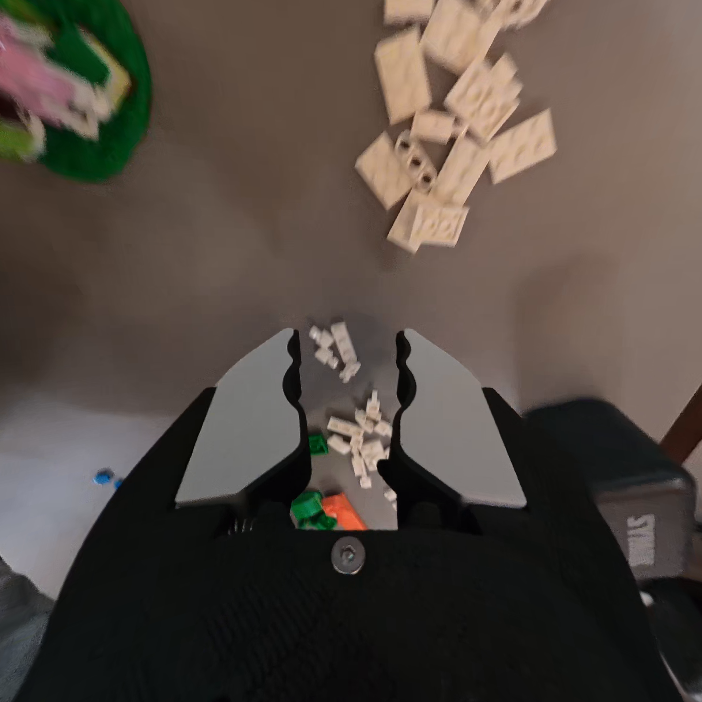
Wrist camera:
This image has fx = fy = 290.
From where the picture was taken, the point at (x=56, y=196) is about 0.15 meters away.
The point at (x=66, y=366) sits 0.20 meters from the camera.
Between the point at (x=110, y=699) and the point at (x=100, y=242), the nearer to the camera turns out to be the point at (x=110, y=699).
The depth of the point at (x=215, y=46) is 0.12 meters.
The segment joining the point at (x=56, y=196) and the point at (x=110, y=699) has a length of 0.21 meters.
